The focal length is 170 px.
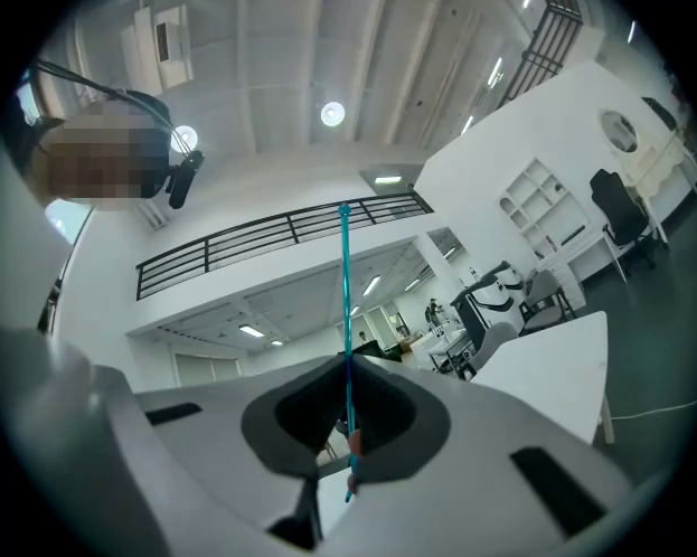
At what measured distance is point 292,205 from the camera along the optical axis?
121.83 inches

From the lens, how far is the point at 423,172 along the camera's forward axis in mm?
3130

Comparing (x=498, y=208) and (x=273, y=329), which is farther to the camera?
(x=273, y=329)

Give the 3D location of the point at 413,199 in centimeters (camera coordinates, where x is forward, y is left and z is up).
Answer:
(371.3, -157.5, 191.4)

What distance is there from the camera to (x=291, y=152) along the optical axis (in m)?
3.664

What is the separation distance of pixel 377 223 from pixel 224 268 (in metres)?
2.685

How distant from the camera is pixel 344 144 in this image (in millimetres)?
4176

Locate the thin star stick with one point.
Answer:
[346, 302]

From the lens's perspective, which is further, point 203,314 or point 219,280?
point 203,314

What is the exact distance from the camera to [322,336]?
19.865ft

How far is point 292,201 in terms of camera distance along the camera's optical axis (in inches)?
123.08

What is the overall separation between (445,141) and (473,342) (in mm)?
7245

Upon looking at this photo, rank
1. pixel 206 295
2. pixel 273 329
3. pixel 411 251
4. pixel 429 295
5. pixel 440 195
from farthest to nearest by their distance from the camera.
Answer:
pixel 429 295, pixel 273 329, pixel 411 251, pixel 440 195, pixel 206 295

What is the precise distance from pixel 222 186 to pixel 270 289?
8.678ft

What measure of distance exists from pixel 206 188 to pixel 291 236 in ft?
8.557

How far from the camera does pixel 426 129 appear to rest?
4357 mm

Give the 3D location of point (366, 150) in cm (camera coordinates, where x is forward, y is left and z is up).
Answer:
(424.1, -52.1, 378.2)

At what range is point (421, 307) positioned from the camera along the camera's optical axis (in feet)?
21.105
